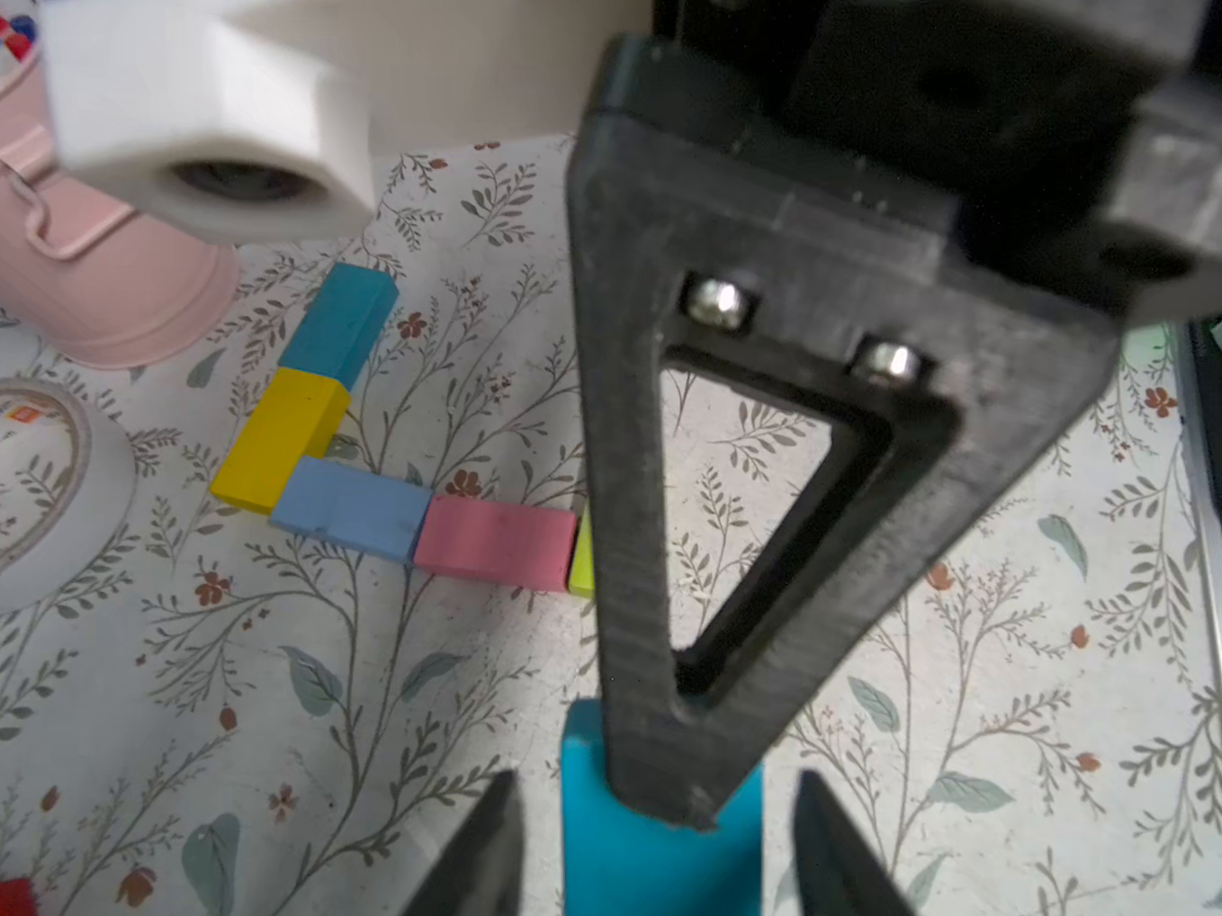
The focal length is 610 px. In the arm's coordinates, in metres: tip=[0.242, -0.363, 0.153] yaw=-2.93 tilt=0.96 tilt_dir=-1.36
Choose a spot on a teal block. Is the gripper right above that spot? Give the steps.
Teal block: pixel (659, 904)
Spot straight below the gripper: (654, 802)
Offset right in the picture ≈ 0.001 m
Offset up in the picture ≈ -0.014 m
Picture right, in the arm's axes = (cos(yaw), sin(yaw)) = (cos(-2.93), sin(-2.93)) = (-0.978, -0.210)
Picture up, in the arm's axes = (-sin(yaw), cos(yaw)) = (0.210, -0.978)
Move = offset right · picture right + offset up · picture up = 0.001 · (-0.978, -0.210) + (-0.014) · (0.210, -0.978) = (-0.004, 0.013) m
Target = tip + move = (0.242, -0.363) + (-0.004, 0.013) = (0.238, -0.350) m
Distance to move = √((-0.004)² + 0.013²) = 0.014 m
Lined up (within 0.02 m)? 0.014 < 0.02, so yes
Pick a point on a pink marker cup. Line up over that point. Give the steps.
Pink marker cup: pixel (24, 229)
Spot straight below the gripper: (654, 802)
Offset right in the picture ≈ -0.232 m
Offset up in the picture ≈ 0.175 m
Picture right, in the arm's axes = (cos(yaw), sin(yaw)) = (cos(-2.93), sin(-2.93)) = (-0.978, -0.210)
Picture up, in the arm's axes = (-sin(yaw), cos(yaw)) = (0.210, -0.978)
Move = offset right · picture right + offset up · picture up = -0.232 · (-0.978, -0.210) + 0.175 · (0.210, -0.978) = (0.264, -0.122) m
Target = tip + move = (0.242, -0.363) + (0.264, -0.122) = (0.506, -0.485) m
Distance to move = √(0.264² + (-0.122)²) = 0.291 m
Lined up to begin with (within 0.02 m)? 0.291 ≥ 0.02, so no
